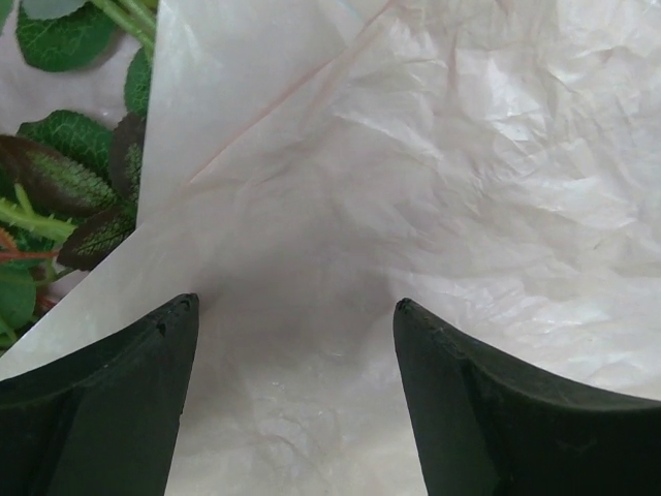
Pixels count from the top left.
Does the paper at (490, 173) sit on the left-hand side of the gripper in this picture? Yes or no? no
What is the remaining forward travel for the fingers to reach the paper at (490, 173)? approximately 21 millimetres
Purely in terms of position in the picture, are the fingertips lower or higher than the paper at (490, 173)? lower
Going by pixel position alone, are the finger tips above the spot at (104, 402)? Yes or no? yes
